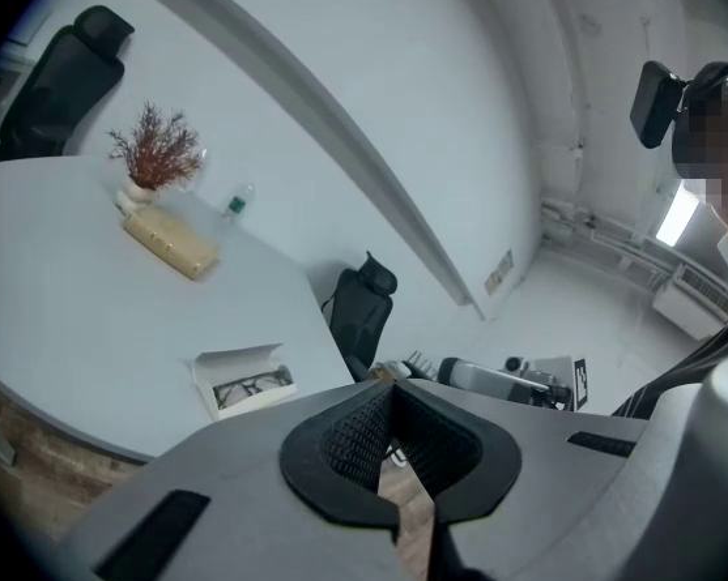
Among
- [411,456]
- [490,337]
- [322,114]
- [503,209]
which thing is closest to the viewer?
[411,456]

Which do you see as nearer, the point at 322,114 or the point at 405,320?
the point at 322,114

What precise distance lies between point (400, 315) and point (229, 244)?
140.0 cm

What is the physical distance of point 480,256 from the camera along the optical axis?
5.323ft

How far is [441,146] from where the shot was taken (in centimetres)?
94.8

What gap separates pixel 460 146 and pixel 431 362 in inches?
89.62

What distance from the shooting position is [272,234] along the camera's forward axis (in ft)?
3.174

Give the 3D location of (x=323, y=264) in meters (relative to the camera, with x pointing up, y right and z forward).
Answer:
(0.155, -0.244, 1.175)

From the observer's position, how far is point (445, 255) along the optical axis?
1.444 m

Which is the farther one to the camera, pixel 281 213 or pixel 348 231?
pixel 348 231

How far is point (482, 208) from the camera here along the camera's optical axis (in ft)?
4.404

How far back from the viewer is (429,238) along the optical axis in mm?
1385

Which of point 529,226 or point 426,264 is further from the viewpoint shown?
point 529,226

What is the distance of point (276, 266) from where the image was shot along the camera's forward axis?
83.5 centimetres

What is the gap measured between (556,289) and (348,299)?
110.23 inches

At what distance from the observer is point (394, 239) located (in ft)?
4.285

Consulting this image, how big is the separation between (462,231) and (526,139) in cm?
119.1

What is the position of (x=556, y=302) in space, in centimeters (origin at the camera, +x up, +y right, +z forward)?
(-18.0, 248.7, 188.5)

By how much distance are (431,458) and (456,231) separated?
1516 millimetres

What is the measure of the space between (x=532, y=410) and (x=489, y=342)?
2834 millimetres

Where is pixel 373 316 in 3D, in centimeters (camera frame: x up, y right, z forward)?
(-15.9, 5.4, 119.1)

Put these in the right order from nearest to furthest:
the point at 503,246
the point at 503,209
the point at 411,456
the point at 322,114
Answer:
the point at 411,456, the point at 322,114, the point at 503,209, the point at 503,246

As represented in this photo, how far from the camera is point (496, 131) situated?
1022 mm
